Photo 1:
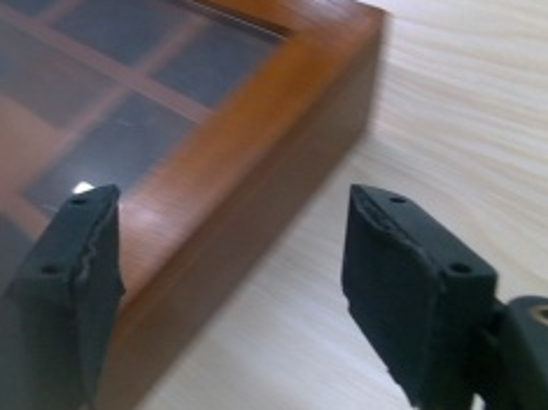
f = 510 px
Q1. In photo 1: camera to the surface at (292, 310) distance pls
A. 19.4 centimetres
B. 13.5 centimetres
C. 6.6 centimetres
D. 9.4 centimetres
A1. A

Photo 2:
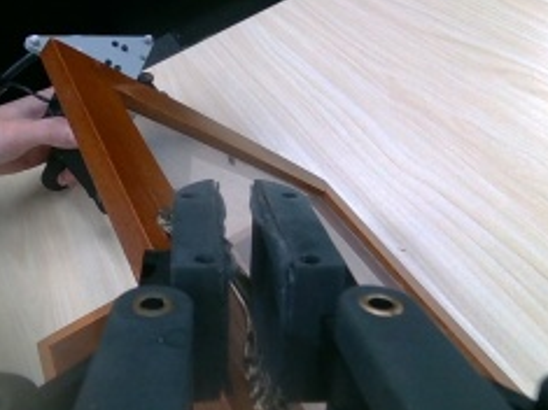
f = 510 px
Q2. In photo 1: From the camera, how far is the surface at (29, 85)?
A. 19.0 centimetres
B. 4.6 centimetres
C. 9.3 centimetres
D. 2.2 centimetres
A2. A

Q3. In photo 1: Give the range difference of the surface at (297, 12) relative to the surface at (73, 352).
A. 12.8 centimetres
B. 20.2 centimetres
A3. A

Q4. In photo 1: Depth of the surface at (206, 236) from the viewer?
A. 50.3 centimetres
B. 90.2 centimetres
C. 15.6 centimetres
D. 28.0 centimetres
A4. C

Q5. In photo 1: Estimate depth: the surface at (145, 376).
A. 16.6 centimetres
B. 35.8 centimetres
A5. A

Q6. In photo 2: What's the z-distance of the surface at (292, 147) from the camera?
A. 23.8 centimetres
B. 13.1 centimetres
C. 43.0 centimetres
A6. C

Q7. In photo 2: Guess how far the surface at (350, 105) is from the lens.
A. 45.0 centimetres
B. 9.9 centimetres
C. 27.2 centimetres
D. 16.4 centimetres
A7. A

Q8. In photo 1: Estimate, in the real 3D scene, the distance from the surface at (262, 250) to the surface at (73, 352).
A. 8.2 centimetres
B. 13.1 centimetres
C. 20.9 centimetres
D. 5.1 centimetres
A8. B

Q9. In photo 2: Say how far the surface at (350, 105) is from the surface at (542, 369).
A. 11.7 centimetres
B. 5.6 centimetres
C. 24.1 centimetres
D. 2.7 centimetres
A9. C

